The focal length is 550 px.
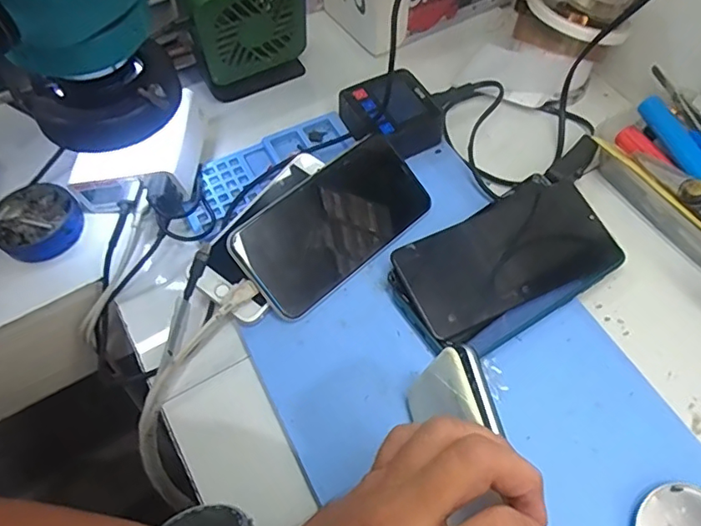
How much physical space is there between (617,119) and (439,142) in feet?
0.484

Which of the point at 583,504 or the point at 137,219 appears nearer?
the point at 583,504

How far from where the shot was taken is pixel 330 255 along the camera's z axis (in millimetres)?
382

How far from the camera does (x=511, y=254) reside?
38.4 centimetres

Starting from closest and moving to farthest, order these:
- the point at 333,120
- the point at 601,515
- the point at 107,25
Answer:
the point at 107,25
the point at 601,515
the point at 333,120

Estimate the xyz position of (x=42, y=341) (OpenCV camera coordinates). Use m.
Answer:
(-0.232, 0.059, 0.411)

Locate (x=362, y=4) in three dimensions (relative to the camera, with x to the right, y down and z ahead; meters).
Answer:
(0.011, -0.235, 0.498)

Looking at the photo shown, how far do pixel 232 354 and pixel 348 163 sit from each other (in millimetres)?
158

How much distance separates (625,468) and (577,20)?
354 mm

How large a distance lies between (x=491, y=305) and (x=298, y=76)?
0.957 feet

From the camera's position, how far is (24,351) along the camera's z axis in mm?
408

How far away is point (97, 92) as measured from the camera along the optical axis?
12.80 inches

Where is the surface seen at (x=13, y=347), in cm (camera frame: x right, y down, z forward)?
(-24.6, 6.2, 40.0)

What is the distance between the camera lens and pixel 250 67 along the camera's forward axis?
489 mm

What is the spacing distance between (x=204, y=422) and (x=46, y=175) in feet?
0.786

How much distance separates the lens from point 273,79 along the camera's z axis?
50.9 cm

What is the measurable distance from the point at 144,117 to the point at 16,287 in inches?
6.60

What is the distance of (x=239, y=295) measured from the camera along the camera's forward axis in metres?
0.361

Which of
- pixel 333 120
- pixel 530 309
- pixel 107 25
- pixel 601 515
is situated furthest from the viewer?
pixel 333 120

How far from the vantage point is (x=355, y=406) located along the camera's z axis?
0.343 m

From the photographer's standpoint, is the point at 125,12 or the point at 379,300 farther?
the point at 379,300

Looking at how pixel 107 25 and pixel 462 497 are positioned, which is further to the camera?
pixel 107 25

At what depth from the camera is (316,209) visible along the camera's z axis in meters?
0.379
